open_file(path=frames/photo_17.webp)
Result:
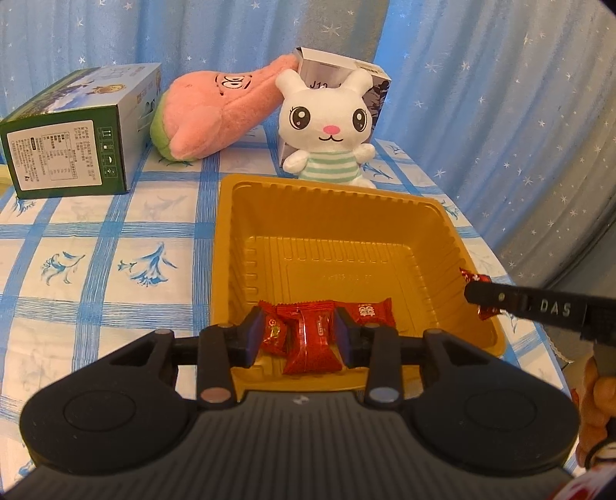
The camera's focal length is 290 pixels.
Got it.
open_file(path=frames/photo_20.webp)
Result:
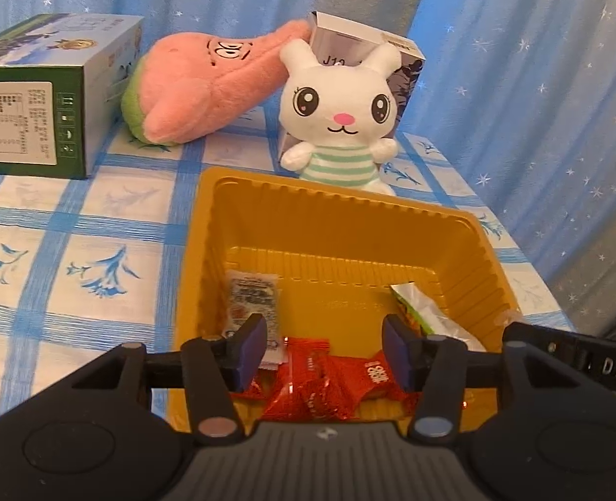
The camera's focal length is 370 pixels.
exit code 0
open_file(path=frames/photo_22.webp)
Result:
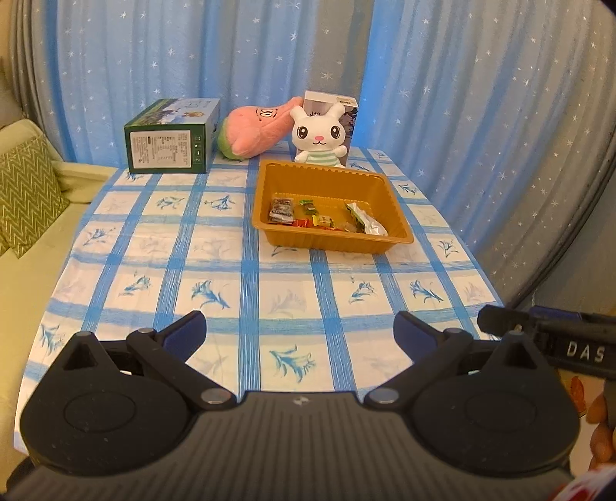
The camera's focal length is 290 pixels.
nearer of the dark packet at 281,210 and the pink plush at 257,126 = the dark packet
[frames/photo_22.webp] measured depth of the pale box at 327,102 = 62.7cm
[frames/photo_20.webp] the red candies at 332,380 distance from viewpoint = 23.1cm
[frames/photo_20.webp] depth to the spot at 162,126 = 33.1cm
